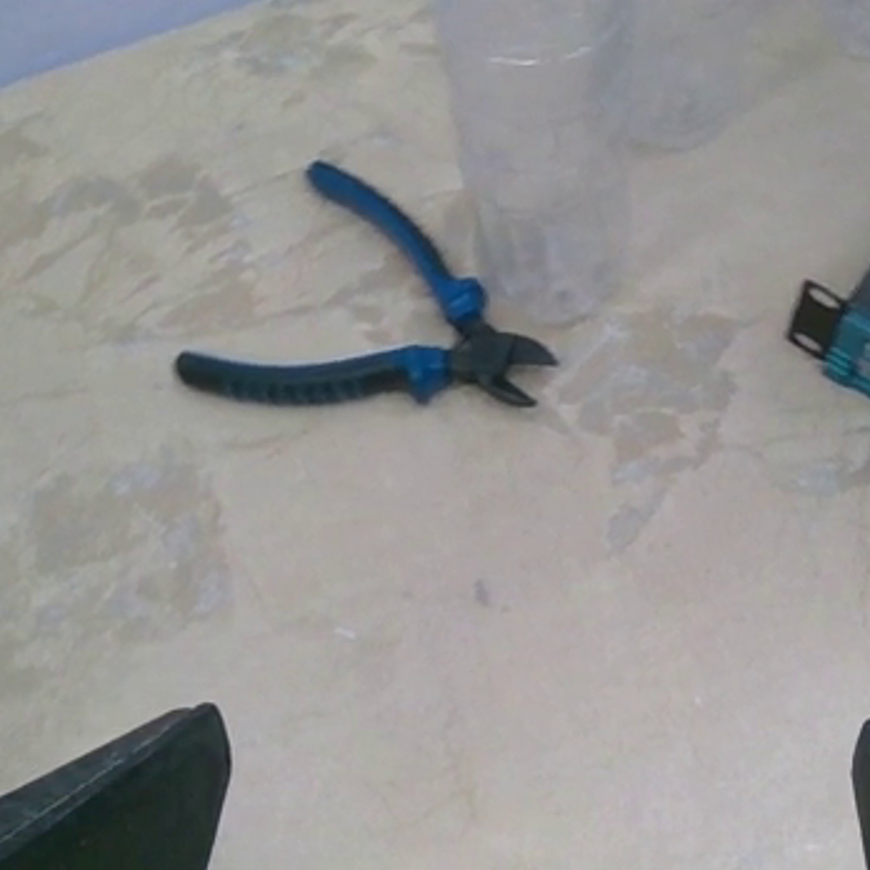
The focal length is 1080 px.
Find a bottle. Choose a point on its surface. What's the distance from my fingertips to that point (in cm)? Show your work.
Where the fingertips would meet: pixel (537, 734), depth ≈ 14.8 cm
Bottle: pixel (528, 1), depth ≈ 31.3 cm
Forward = object depth - fingertip depth = 31.3 - 14.8 = 16.5 cm
Right of the fingertips ≈ -1.1 cm
Down from the fingertips ≈ -18.6 cm
Straight-line distance = sqrt(forward^2 + right^2 + down^2) = sqrt(16.5^2 + (-1.1)^2 + (-18.6)^2) = 24.9 cm
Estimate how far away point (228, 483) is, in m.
0.432
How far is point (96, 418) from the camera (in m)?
0.442
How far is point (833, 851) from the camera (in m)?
0.382
